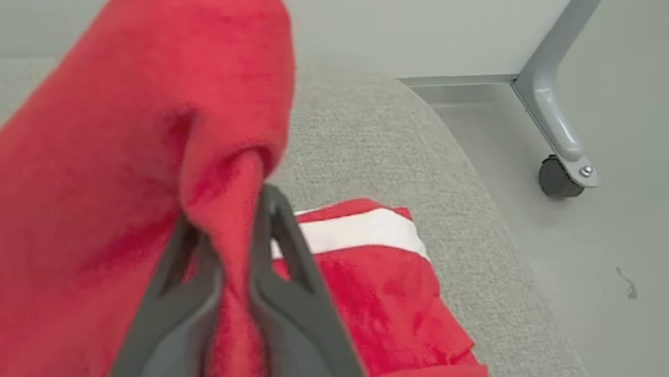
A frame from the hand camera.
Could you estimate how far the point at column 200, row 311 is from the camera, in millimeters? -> around 77 millimeters
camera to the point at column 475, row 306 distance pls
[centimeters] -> around 32.2 centimeters
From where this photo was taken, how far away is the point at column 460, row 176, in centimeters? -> around 39.2 centimeters
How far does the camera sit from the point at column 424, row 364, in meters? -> around 0.254 meters
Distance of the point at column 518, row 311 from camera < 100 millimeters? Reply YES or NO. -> NO
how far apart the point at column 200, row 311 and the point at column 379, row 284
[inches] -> around 7.9 inches
